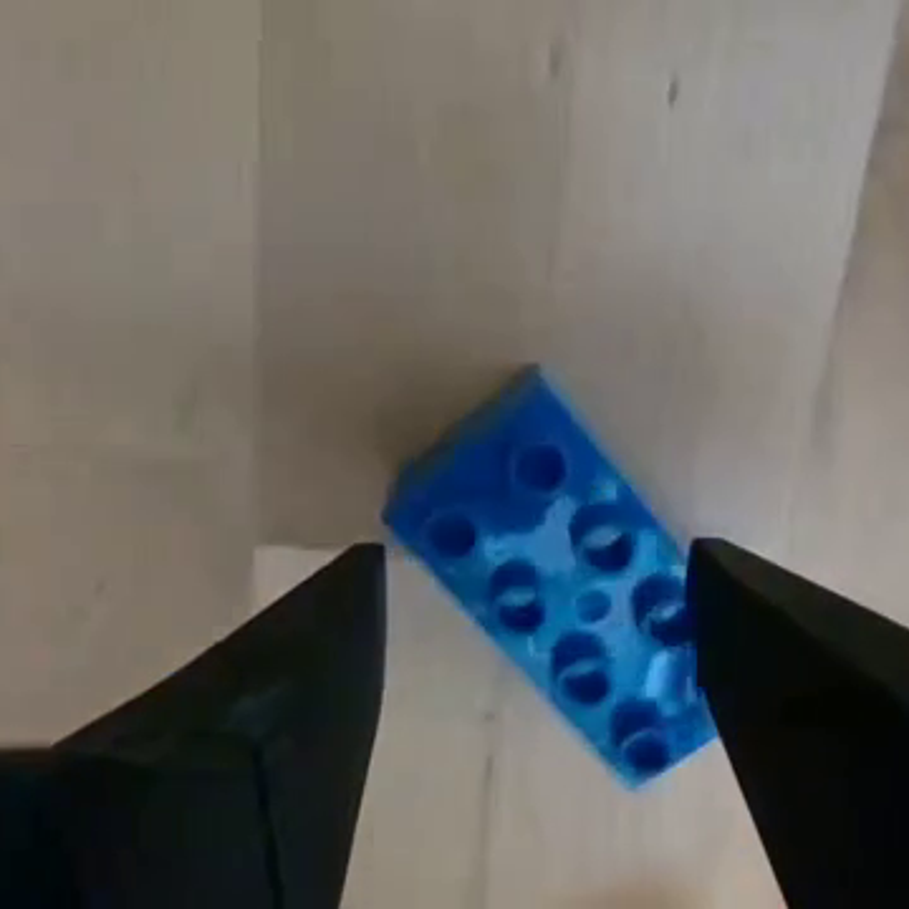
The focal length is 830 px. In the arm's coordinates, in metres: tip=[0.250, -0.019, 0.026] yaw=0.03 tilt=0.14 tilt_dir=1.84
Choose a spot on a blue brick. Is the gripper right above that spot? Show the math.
Blue brick: pixel (587, 640)
Where the gripper would land: (526, 561)
Error right in the image ~ 0.010 m
Error up in the image ~ -0.012 m
Image right, in the arm's axes = (cos(yaw), sin(yaw)) = (cos(0.03), sin(0.03)) = (1.000, 0.030)
Image up, in the arm's axes = (-sin(yaw), cos(yaw)) = (-0.030, 1.000)
Move = error right * image right + error up * image up = 0.010 * (1.000, 0.030) + (-0.012) * (-0.030, 1.000) = (0.010, -0.012) m
Target = tip + move = (0.250, -0.019) + (0.010, -0.012) = (0.260, -0.031) m
Distance to move = sqrt(0.010**2 + (-0.012)**2) = 0.016 m
Lined up (within 0.02 m)? 0.016 < 0.02, so yes
